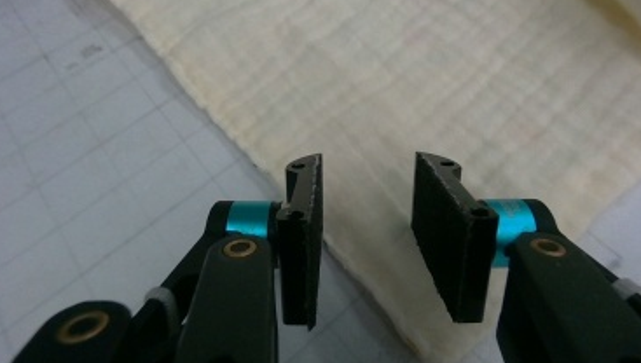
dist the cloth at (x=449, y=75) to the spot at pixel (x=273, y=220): 9 cm.
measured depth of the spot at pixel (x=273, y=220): 8 cm.
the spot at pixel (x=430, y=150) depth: 12 cm.
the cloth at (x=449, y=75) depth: 13 cm.
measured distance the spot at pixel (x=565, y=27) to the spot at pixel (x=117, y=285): 18 cm.
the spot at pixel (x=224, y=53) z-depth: 15 cm.
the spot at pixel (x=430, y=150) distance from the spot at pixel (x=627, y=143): 6 cm.
